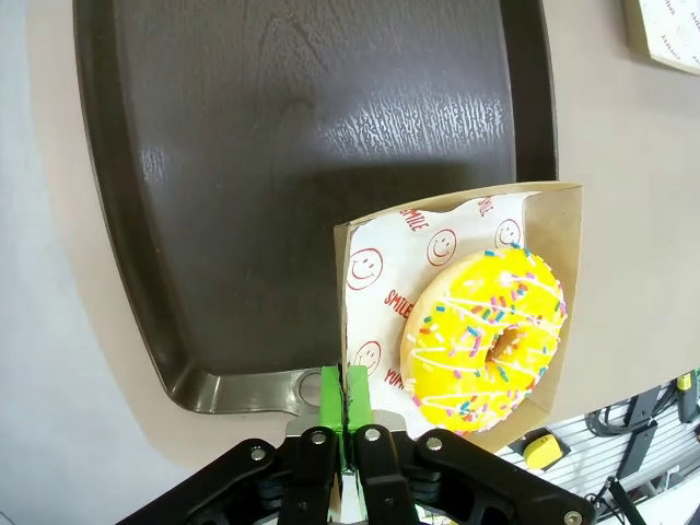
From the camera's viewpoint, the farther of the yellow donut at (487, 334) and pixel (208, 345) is pixel (208, 345).
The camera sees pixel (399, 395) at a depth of 6.7 in.
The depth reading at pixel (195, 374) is 11.3 in.
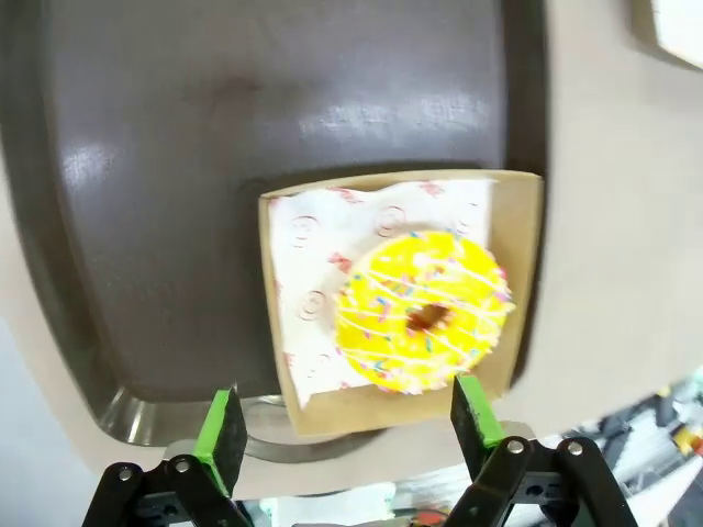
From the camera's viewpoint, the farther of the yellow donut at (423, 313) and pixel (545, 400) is pixel (545, 400).
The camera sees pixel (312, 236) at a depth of 7.1 in.
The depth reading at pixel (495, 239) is 8.1 in.
